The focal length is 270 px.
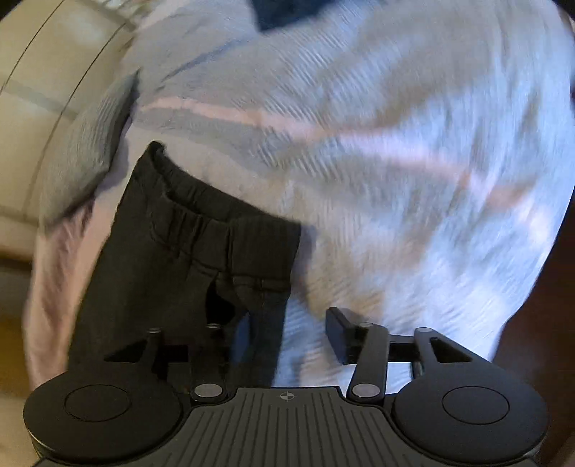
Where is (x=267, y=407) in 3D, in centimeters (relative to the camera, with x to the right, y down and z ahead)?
(-0.5, 3.5, 5.3)

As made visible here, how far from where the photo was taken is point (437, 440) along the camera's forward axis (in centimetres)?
3.7

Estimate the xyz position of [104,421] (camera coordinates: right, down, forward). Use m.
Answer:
(-0.040, 0.037, 0.039)

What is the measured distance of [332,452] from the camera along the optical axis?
39mm

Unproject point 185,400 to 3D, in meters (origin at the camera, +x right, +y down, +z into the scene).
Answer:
(-0.025, 0.037, 0.055)

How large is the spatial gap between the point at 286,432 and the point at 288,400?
0.01 metres

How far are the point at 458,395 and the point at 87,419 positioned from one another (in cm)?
8.7

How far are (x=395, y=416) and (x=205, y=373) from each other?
0.164ft

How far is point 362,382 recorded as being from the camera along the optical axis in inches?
2.40

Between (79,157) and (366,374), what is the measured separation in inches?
25.39

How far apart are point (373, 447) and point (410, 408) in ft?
0.05

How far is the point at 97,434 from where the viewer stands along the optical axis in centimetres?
3.5

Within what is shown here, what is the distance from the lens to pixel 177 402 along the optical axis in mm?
51

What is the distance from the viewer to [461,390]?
5.0 cm

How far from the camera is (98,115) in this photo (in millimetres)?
419

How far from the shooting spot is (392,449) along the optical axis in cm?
3.8

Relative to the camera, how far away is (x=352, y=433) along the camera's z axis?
0.145 feet
